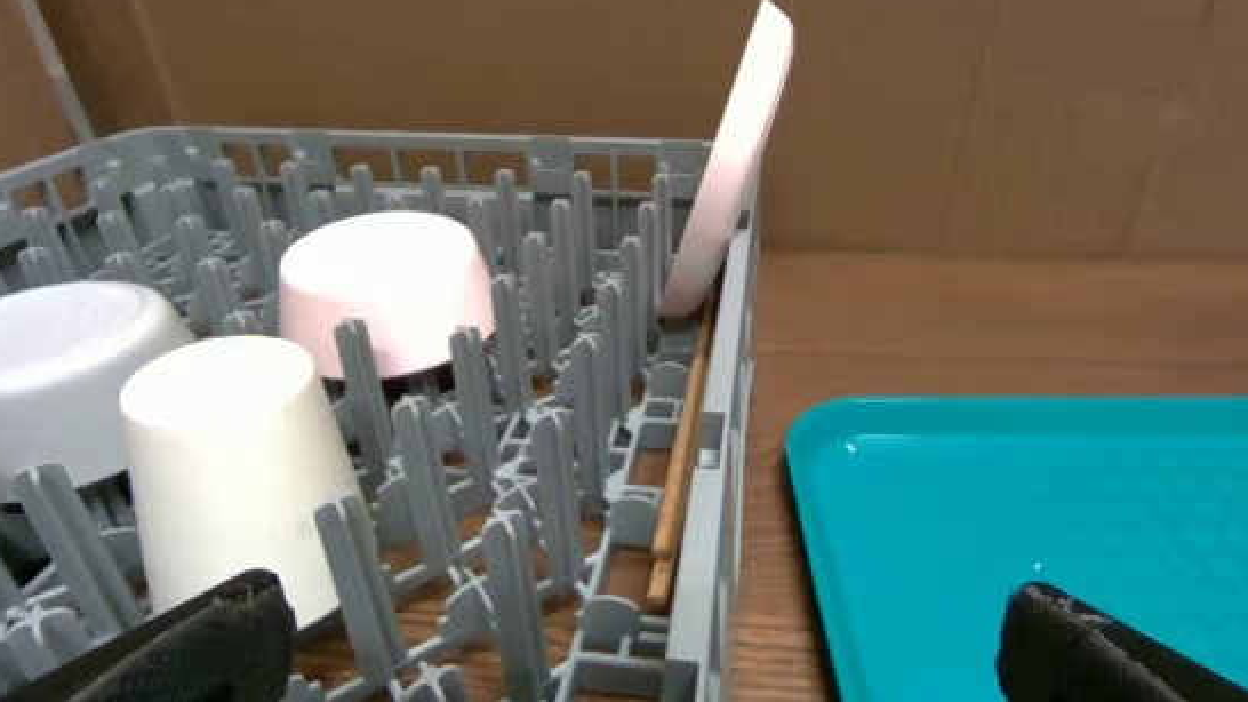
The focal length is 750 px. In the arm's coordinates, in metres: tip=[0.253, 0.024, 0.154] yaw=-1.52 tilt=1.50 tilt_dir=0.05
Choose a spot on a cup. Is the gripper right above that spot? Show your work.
Cup: at (238, 451)
Going straight down, the gripper lands: below the picture
Error right in the picture ≈ -0.122 m
Error up in the picture ≈ 0.108 m
Picture right, in the arm's axes = (cos(yaw), sin(yaw)) = (cos(-1.52), sin(-1.52)) = (0.051, -0.999)
Picture up, in the arm's axes = (-sin(yaw), cos(yaw)) = (0.999, 0.051)
Move = error right × picture right + error up × picture up = -0.122 × (0.051, -0.999) + 0.108 × (0.999, 0.051) = (0.102, 0.127) m
Goal = tip + move = (0.253, 0.024) + (0.102, 0.127) = (0.355, 0.151) m
Length of the move = √(0.102² + 0.127²) = 0.163 m
Lined up (within 0.02 m)? 0.163 ≥ 0.02, so no
